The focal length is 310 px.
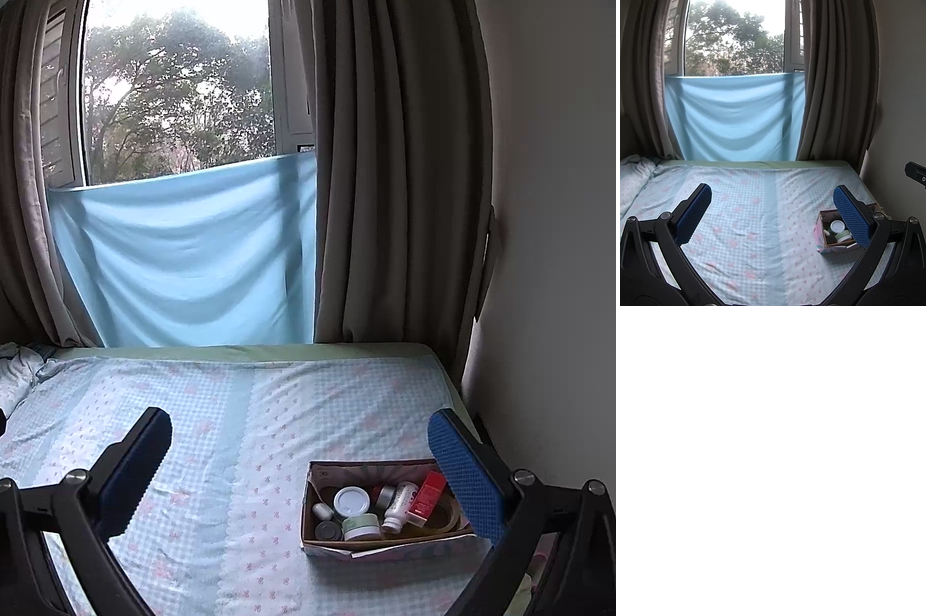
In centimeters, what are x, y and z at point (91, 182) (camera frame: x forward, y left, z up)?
(99.9, 93.7, 56.6)

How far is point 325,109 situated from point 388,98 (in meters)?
0.18

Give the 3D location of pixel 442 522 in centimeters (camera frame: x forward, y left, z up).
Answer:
(45.3, -27.8, -42.4)

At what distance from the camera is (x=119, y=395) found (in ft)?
2.69

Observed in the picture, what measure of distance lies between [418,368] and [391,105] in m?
0.79

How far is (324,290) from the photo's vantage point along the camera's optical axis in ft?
3.24

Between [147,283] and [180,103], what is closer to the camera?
[180,103]

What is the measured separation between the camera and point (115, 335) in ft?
4.23

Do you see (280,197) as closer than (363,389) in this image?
No

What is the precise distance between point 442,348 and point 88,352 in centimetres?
141.0

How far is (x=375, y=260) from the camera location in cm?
93.6

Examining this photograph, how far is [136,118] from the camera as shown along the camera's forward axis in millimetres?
901

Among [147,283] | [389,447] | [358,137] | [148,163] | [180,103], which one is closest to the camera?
[389,447]

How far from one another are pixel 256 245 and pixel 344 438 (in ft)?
2.48

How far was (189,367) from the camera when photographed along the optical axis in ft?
3.06

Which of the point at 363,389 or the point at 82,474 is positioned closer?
the point at 82,474

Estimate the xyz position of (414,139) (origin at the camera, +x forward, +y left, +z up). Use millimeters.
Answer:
(754, -313, 495)

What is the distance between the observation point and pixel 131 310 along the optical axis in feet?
4.04

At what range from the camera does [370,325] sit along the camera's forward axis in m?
1.05

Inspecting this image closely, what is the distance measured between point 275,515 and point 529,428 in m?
0.69

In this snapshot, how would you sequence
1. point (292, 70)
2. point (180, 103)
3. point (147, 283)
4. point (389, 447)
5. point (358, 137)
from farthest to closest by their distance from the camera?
1. point (147, 283)
2. point (180, 103)
3. point (292, 70)
4. point (358, 137)
5. point (389, 447)

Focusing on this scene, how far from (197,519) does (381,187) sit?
0.97m

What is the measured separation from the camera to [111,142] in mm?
933
